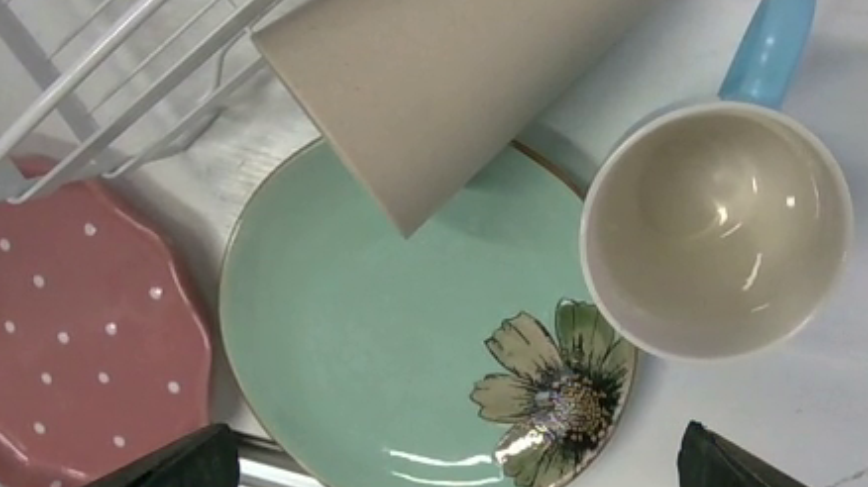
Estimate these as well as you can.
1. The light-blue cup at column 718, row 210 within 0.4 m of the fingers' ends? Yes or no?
Yes.
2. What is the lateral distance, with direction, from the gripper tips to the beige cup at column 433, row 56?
Left: 0.011 m.
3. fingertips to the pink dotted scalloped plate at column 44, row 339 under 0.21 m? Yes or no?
No.
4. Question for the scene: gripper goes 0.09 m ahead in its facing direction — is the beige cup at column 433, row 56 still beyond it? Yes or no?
Yes.
